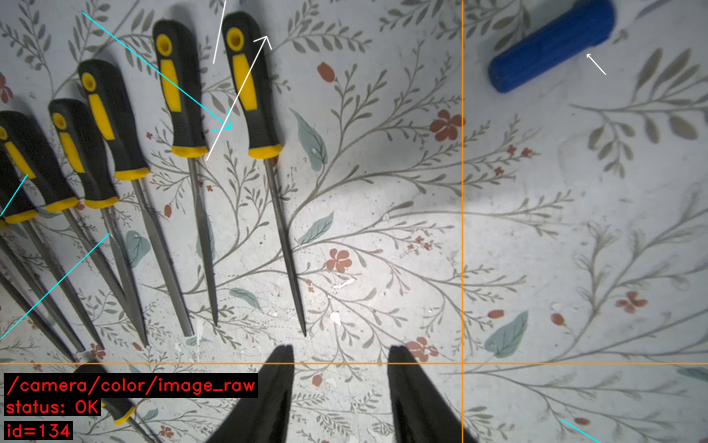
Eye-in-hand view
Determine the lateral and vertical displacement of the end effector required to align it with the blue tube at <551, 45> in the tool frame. To aim the arm at the blue tube at <551, 45>, jog it 79 mm to the right and 100 mm up.
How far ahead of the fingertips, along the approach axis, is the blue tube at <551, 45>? Along the gripper's pointing direction, the blue tube at <551, 45> lies ahead of the fingertips by 50 mm.
